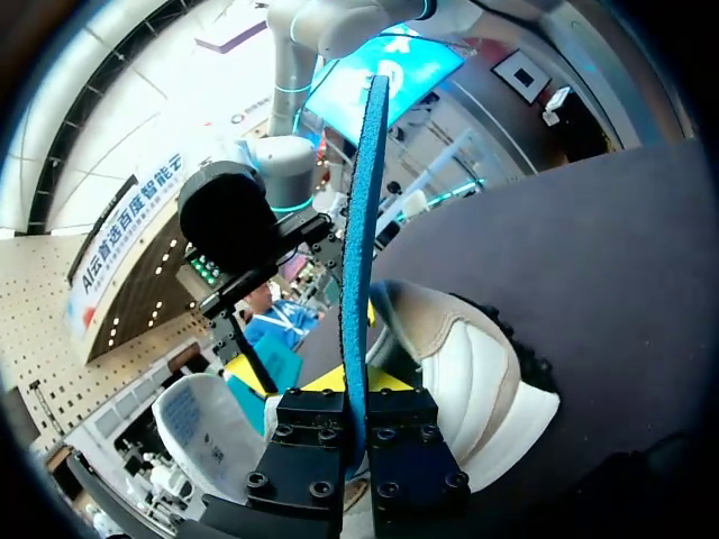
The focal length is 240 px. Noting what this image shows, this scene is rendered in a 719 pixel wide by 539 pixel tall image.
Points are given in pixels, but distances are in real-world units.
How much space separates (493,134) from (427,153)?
258.2 centimetres

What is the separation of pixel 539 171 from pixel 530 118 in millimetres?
417

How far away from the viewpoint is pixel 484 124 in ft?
4.234

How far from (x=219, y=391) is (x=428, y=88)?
5.520 ft

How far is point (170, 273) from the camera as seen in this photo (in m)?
5.701

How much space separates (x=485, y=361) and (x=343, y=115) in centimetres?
156.4

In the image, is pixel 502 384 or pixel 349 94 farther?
pixel 349 94

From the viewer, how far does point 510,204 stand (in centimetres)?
30.8

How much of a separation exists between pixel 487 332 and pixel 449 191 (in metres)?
4.219

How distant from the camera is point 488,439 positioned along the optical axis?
81 millimetres

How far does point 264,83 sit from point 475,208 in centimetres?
718.0

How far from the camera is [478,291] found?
0.246 meters

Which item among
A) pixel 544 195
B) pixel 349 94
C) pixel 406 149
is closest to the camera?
pixel 544 195

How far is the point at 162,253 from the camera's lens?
17.160 feet

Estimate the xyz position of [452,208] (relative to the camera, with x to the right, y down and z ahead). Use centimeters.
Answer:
(24.7, -17.5, 57.2)

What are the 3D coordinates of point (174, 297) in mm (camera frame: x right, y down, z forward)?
(-5714, 686, 5793)

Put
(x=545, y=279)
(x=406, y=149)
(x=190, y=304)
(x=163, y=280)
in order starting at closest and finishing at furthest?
1. (x=545, y=279)
2. (x=406, y=149)
3. (x=163, y=280)
4. (x=190, y=304)

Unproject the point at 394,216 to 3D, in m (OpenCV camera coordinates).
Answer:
(0.344, -0.547, 2.144)

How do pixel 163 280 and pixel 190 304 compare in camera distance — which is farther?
pixel 190 304

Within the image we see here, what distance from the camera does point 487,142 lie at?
57.07 inches

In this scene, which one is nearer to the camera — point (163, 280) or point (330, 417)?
point (330, 417)

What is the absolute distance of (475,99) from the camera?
114.0 centimetres

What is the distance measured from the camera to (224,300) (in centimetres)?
17.4
